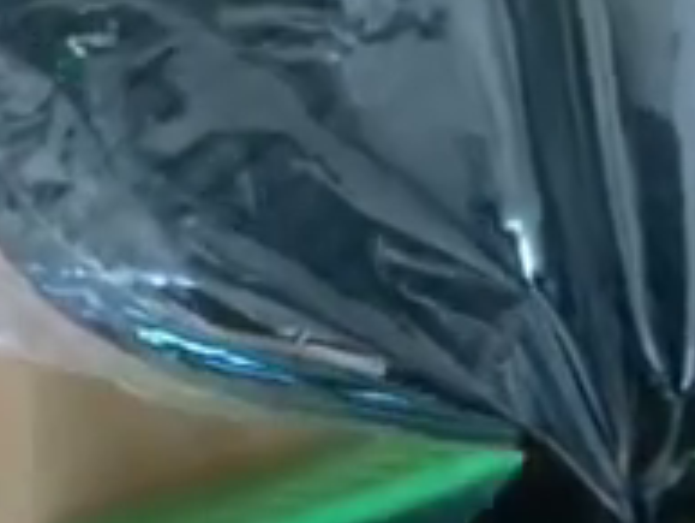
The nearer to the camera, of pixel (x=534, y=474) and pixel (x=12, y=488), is pixel (x=534, y=474).
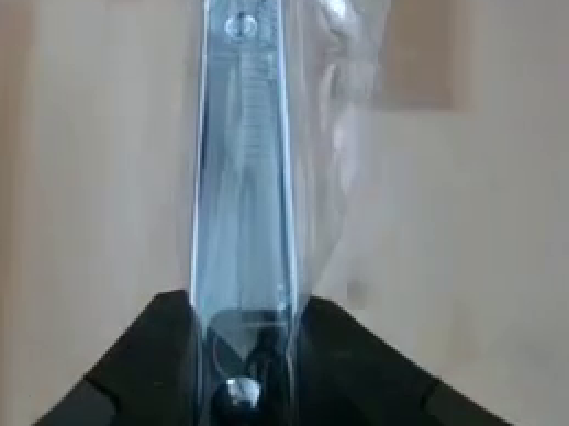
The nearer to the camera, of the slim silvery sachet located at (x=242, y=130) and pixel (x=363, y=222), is the slim silvery sachet located at (x=242, y=130).
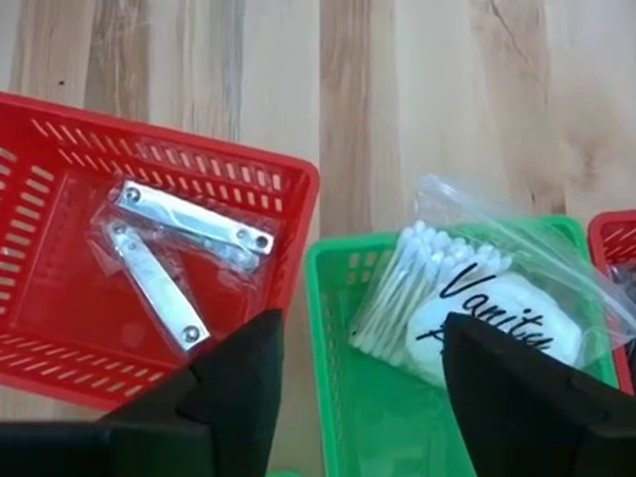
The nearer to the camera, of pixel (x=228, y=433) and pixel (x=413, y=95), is pixel (x=228, y=433).
